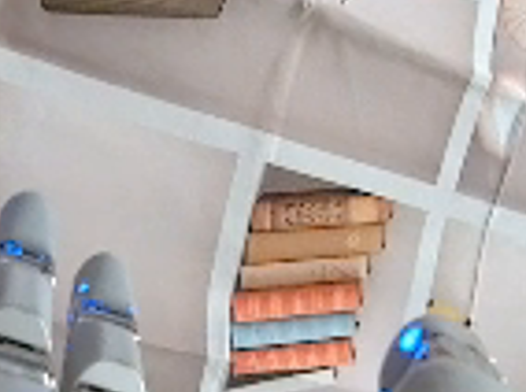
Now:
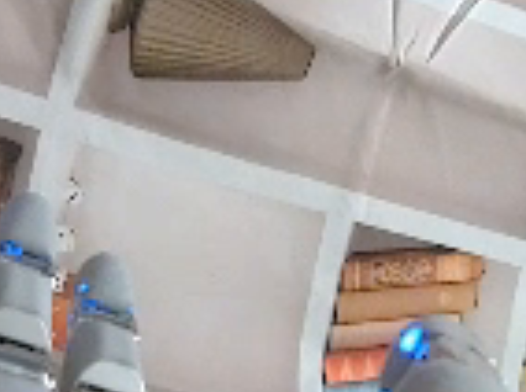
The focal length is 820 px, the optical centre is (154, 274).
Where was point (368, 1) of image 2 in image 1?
out of view
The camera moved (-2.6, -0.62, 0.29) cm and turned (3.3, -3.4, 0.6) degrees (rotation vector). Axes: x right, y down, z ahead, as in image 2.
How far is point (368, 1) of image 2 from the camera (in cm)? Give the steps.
Match in image 1: out of view, so can't triangulate
Depth by eye ≈ 54.1 cm
